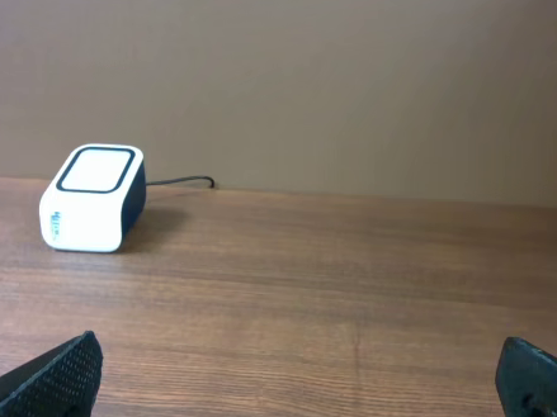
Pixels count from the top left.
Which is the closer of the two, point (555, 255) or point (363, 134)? Point (555, 255)
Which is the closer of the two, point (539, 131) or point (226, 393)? Point (226, 393)
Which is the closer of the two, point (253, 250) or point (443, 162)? Point (253, 250)
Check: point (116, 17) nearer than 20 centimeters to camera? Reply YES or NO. NO
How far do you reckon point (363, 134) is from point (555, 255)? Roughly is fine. 29 centimeters
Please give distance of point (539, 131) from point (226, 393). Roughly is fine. 55 centimeters
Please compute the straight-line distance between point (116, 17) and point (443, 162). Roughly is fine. 50 centimeters
